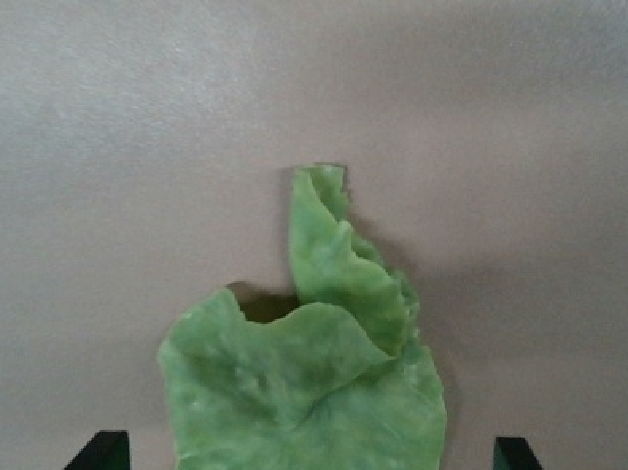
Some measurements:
distance from camera to the lettuce near 307,435? Roughly is fine.
23 cm
From the camera, how far is the point at 118,365? Roughly is fine.
23 cm
What's the distance from my viewpoint to the point at 34,335? Roughly is fine.
23 cm
